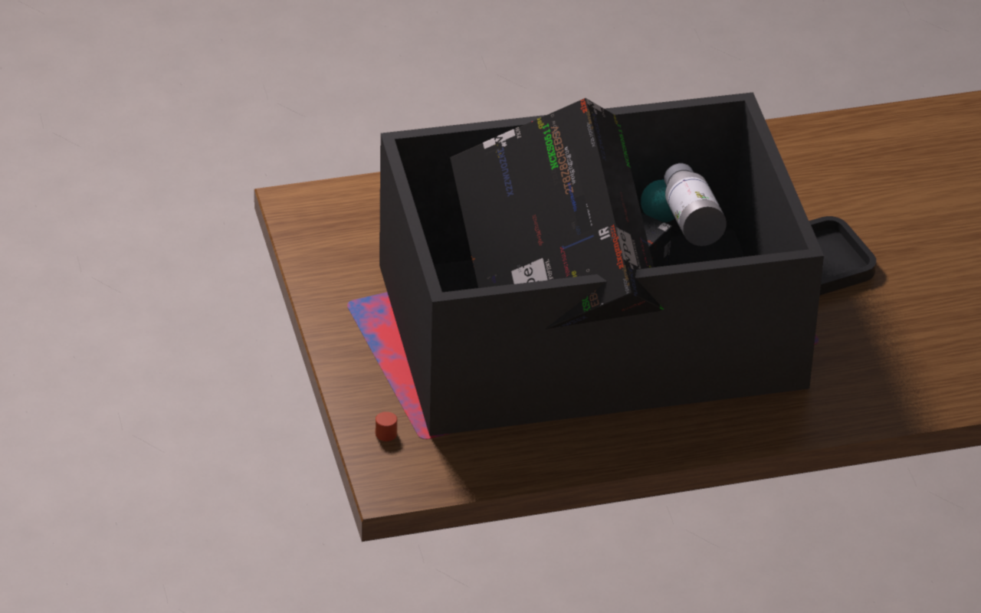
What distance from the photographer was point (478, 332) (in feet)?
11.753

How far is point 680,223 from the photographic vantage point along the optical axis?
12.152ft

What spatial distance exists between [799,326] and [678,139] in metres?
0.260

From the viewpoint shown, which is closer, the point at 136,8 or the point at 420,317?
the point at 420,317

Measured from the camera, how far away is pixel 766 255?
3.610 metres

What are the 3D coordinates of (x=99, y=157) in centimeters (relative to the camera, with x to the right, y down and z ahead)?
(-52.6, -20.1, 510.8)

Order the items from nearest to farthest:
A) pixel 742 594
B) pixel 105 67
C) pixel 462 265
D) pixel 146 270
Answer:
1. pixel 462 265
2. pixel 742 594
3. pixel 146 270
4. pixel 105 67

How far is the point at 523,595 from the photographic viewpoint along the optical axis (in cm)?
449.7

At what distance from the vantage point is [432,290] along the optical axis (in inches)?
140.11

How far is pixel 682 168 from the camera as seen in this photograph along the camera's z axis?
12.369 feet

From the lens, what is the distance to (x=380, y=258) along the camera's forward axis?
383.5 cm

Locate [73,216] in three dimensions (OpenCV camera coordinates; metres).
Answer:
(-0.550, -0.119, 5.012)

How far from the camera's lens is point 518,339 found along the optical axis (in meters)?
3.599

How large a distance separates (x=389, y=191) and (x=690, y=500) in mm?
1030

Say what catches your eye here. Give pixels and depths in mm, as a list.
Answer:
- ball (656, 201): 3787 mm
- box (558, 210): 3622 mm

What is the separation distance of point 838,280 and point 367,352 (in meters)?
0.485

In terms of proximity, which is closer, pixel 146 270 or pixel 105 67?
pixel 146 270

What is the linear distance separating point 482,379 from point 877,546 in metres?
1.086
